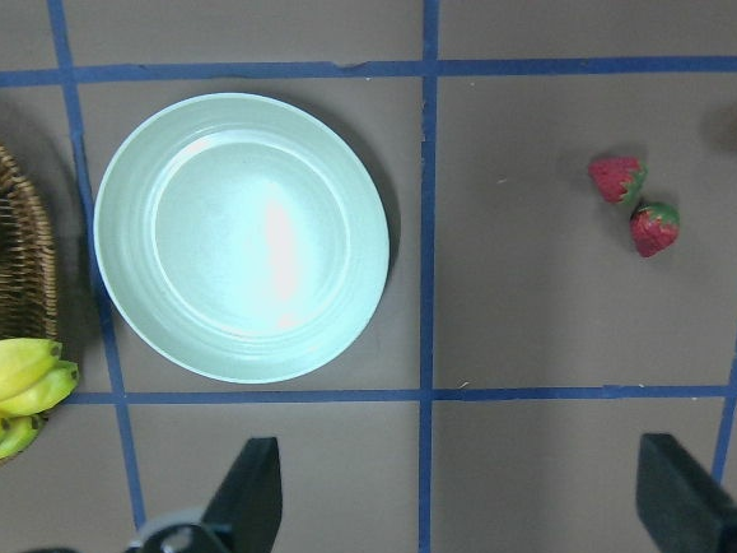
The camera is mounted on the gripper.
* **range to the plate at <242, 228> from gripper tips:** 300 mm
